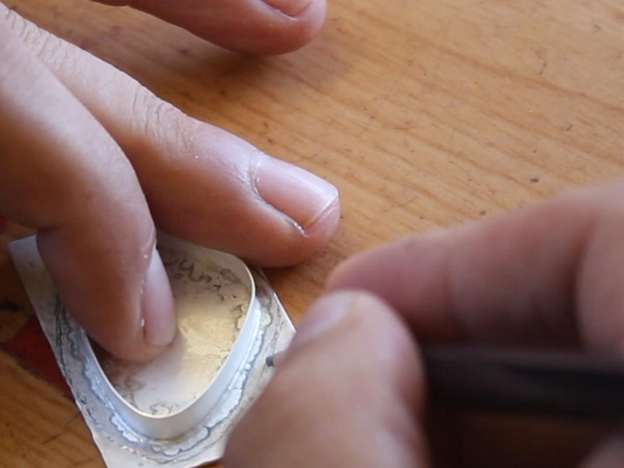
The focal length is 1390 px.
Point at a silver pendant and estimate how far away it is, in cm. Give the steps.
Location: (180, 377)
Edge pixels: (79, 406), (284, 310)
Size in pixels = sqrt((284 - 79)**2 + (406 - 310)**2) = 226 px
True size ~ 3.2 cm
Distance = focal length * true size / size in pixels = 1390 * 3.2 / 226 = 19.7 cm
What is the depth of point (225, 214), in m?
0.199
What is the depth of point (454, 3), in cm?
22.5
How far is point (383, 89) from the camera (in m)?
0.217
